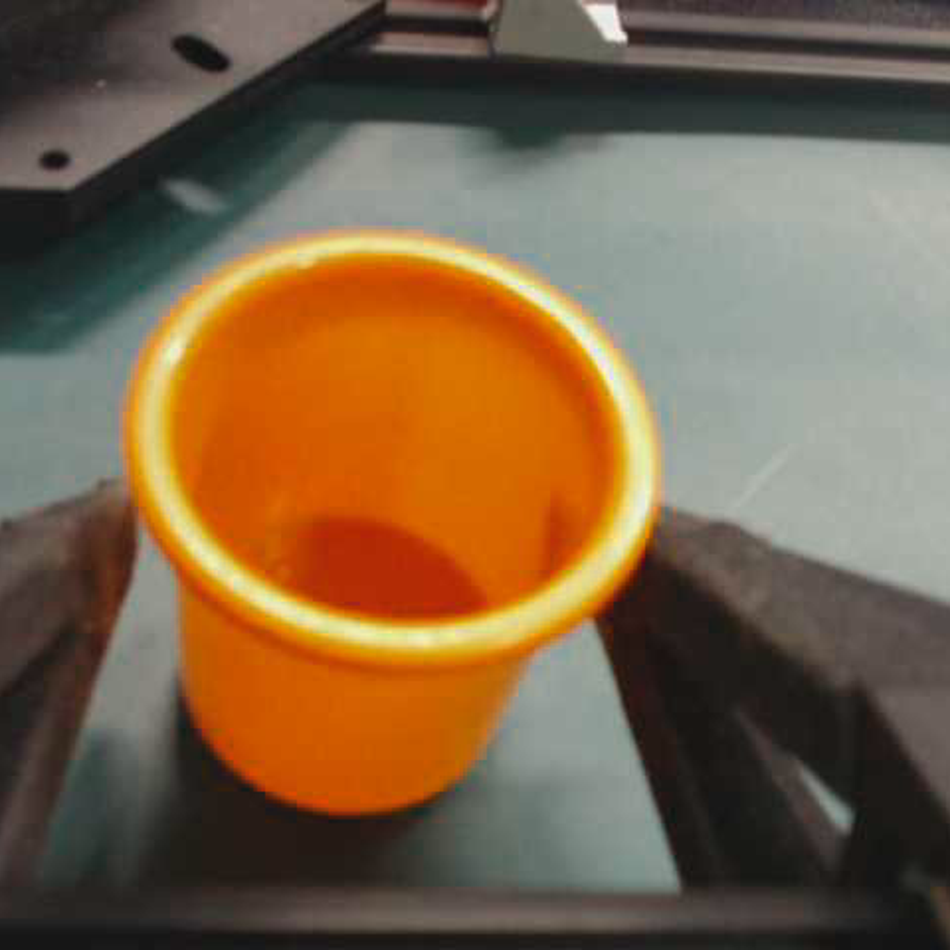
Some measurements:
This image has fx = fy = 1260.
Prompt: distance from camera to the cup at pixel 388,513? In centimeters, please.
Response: 18.0

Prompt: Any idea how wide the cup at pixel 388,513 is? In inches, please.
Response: 2.2

